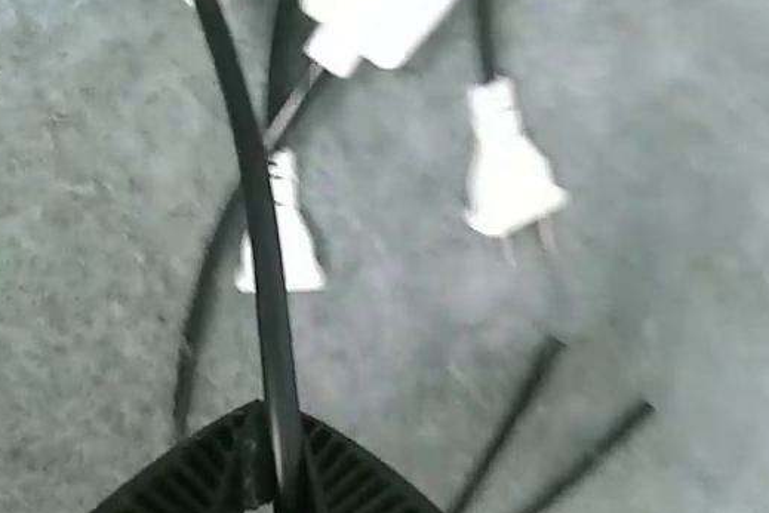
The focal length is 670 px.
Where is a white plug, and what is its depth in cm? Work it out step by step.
Position in the image: (514, 193)
Endpoints: (469, 111), (525, 225)
Size in pixels = √((525 − 469)² + (225 − 111)²) = 127 px
Actual size ≈ 3.8 cm
Distance = focal length × actual size / size in pixels = 670 × 3.8 / 127 = 20.0 cm
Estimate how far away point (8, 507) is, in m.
0.228
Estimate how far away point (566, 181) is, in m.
0.193
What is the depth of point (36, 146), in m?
0.178
